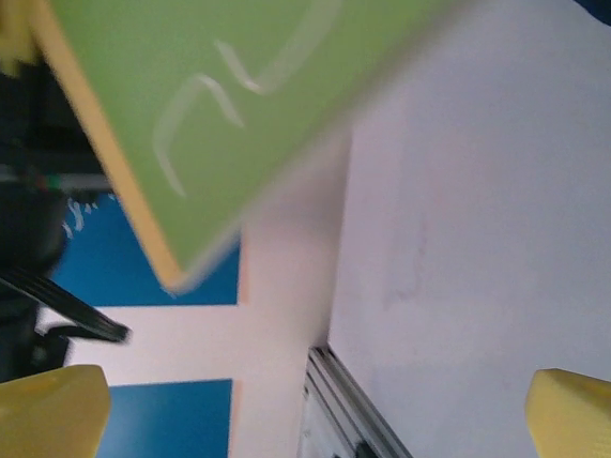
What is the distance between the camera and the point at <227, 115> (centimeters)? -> 7.1 cm
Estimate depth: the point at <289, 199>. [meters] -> 0.631 m
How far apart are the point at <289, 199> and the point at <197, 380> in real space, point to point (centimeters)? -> 31.0 cm
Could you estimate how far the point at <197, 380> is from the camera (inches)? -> 25.2 in
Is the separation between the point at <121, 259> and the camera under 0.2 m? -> no
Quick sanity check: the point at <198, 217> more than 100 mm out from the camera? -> no
